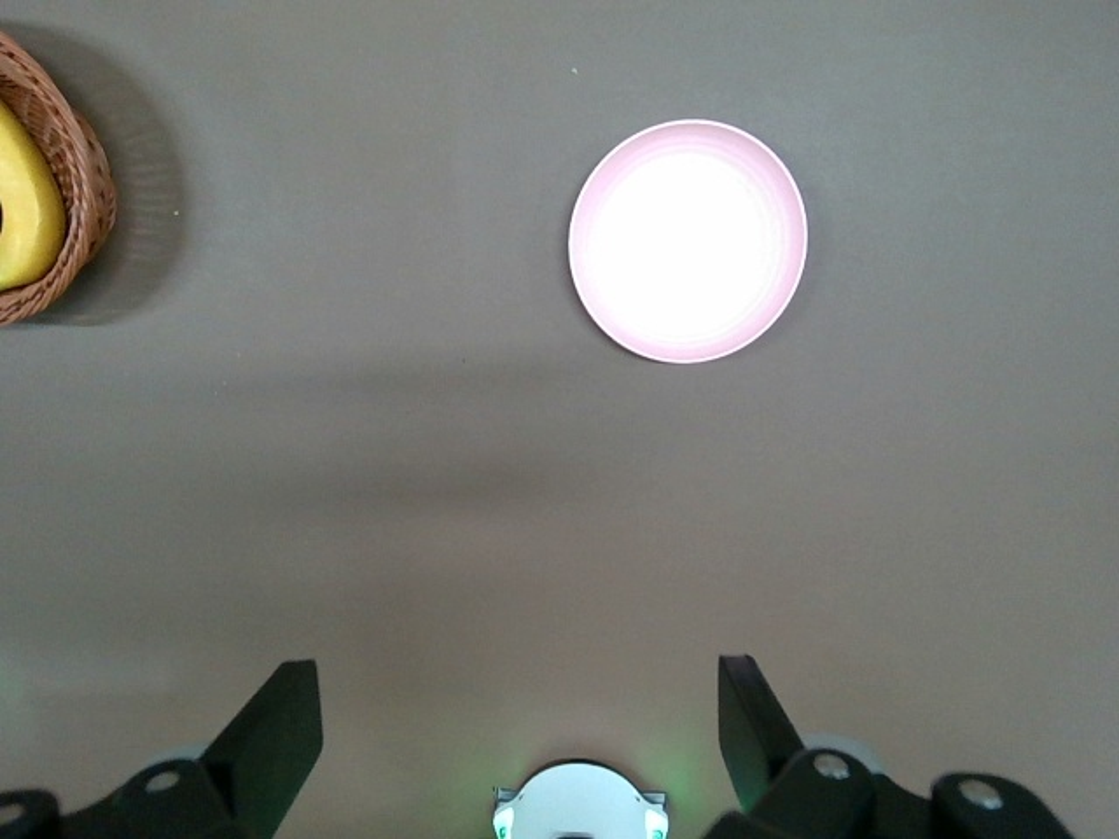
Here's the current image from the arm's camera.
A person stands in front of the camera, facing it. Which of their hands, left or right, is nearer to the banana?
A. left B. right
B. right

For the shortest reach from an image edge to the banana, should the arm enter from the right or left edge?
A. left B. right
A. left

